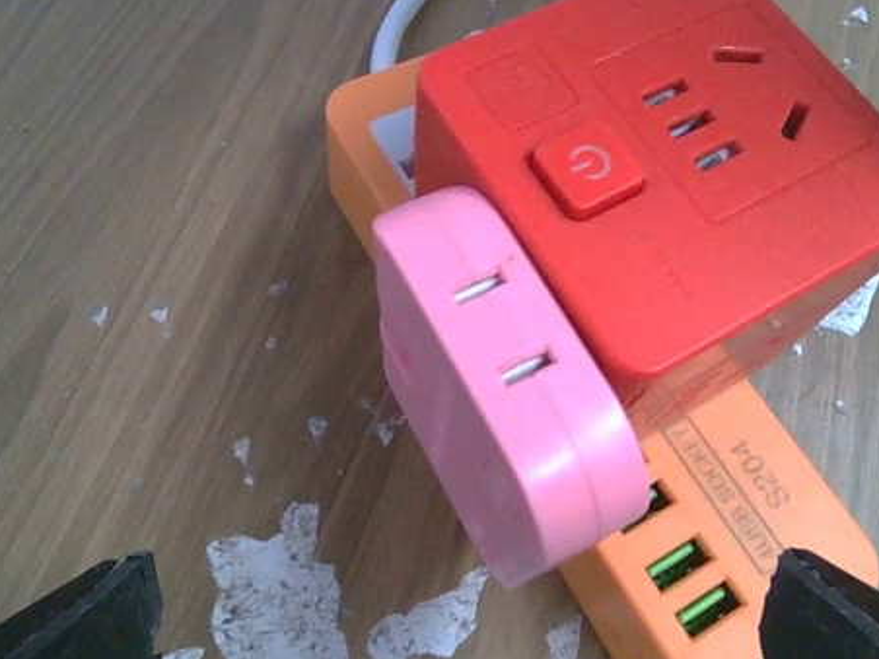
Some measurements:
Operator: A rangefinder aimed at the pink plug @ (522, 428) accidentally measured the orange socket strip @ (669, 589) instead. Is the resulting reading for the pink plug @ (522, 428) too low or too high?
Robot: too high
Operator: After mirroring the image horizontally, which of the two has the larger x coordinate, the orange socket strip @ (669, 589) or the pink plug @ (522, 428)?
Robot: the pink plug
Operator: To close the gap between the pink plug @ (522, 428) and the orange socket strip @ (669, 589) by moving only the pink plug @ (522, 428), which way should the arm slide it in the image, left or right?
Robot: right
